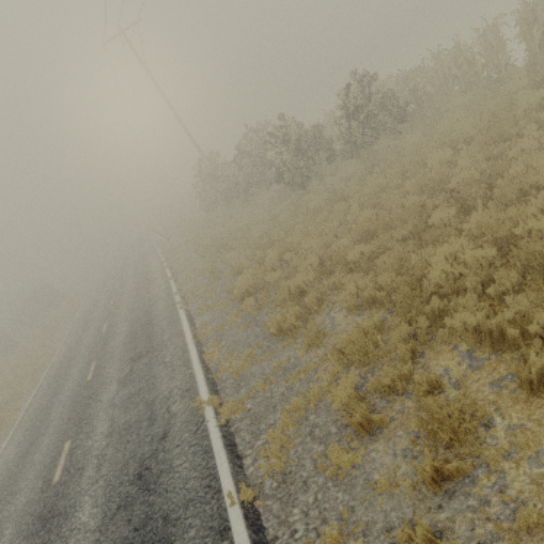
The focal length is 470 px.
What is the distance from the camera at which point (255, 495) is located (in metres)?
5.58

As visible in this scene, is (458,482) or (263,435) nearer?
(458,482)

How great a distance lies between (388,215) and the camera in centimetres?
1083

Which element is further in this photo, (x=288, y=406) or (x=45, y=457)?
(x=45, y=457)

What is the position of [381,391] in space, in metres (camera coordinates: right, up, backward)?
(1.44, -1.58, -5.88)

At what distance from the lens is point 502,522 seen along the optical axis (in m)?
3.45

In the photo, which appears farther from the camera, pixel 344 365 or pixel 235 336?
pixel 235 336

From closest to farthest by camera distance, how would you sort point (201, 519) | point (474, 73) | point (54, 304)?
point (201, 519) < point (474, 73) < point (54, 304)

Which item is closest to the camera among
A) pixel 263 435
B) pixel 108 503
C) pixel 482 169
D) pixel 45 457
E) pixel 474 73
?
pixel 263 435

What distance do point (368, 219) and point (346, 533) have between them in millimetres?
8574

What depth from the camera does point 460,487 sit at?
3.96m

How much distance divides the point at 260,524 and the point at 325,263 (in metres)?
6.61

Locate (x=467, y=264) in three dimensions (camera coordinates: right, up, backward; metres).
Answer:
(3.06, 0.09, -7.18)

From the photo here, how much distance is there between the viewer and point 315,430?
19.8 feet

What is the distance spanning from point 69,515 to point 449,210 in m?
8.68

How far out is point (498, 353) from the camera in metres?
5.30

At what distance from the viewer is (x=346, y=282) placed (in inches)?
352

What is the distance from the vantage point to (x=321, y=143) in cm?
2139

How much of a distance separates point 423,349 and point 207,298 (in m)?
10.4
